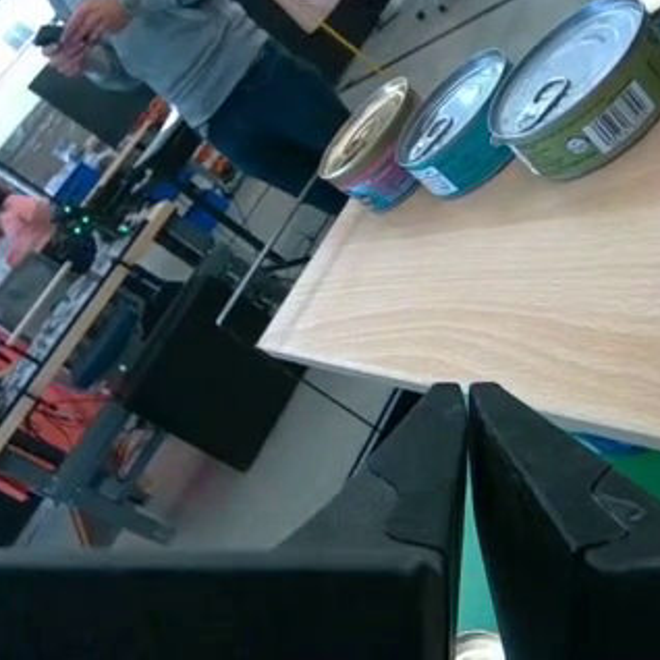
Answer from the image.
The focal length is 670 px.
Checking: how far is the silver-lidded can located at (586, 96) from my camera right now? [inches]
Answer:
That's 10.7 inches.
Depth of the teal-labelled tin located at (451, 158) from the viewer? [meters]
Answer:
The camera is 0.362 meters from the teal-labelled tin located at (451, 158).
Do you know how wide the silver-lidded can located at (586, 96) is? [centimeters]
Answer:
Around 7.6 centimeters, I'd say.
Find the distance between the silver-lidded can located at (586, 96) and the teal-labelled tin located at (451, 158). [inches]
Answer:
About 4.0 inches, straight-line.
